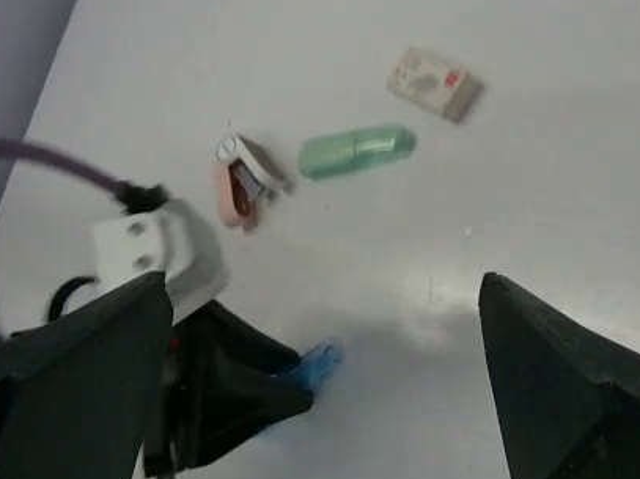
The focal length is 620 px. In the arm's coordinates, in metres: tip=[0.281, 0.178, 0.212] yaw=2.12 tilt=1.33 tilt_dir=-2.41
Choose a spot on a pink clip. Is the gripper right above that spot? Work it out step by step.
Pink clip: pixel (242, 178)
Spot straight below the gripper: (584, 378)
Offset right in the image ≈ -0.213 m
Offset up in the image ≈ 0.155 m
Image right, in the arm's axes = (cos(yaw), sin(yaw)) = (cos(2.12), sin(2.12)) = (-0.522, 0.853)
Image up, in the arm's axes = (-sin(yaw), cos(yaw)) = (-0.853, -0.522)
Move = offset right × image right + offset up × image up = -0.213 × (-0.522, 0.853) + 0.155 × (-0.853, -0.522) = (-0.021, -0.263) m
New position = tip + move = (0.281, 0.178) + (-0.021, -0.263) = (0.260, -0.085) m
Length of the move = √((-0.021)² + (-0.263)²) = 0.264 m
Lined up (within 0.02 m)? 0.264 ≥ 0.02, so no
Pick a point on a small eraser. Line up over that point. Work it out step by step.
Small eraser: pixel (437, 82)
Spot straight below the gripper: (584, 378)
Offset right in the image ≈ -0.055 m
Offset up in the image ≈ 0.177 m
Image right, in the arm's axes = (cos(yaw), sin(yaw)) = (cos(2.12), sin(2.12)) = (-0.522, 0.853)
Image up, in the arm's axes = (-sin(yaw), cos(yaw)) = (-0.853, -0.522)
Move = offset right × image right + offset up × image up = -0.055 × (-0.522, 0.853) + 0.177 × (-0.853, -0.522) = (-0.122, -0.139) m
New position = tip + move = (0.281, 0.178) + (-0.122, -0.139) = (0.159, 0.039) m
Length of the move = √((-0.122)² + (-0.139)²) = 0.185 m
Lined up to begin with (within 0.02 m)? 0.185 ≥ 0.02, so no
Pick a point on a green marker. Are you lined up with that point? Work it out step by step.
Green marker: pixel (357, 151)
Spot straight below the gripper: (584, 378)
Offset right in the image ≈ -0.119 m
Offset up in the image ≈ 0.152 m
Image right, in the arm's axes = (cos(yaw), sin(yaw)) = (cos(2.12), sin(2.12)) = (-0.522, 0.853)
Image up, in the arm's axes = (-sin(yaw), cos(yaw)) = (-0.853, -0.522)
Move = offset right × image right + offset up × image up = -0.119 × (-0.522, 0.853) + 0.152 × (-0.853, -0.522) = (-0.068, -0.181) m
New position = tip + move = (0.281, 0.178) + (-0.068, -0.181) = (0.213, -0.003) m
Length of the move = √((-0.068)² + (-0.181)²) = 0.193 m
Lined up (within 0.02 m)? 0.193 ≥ 0.02, so no
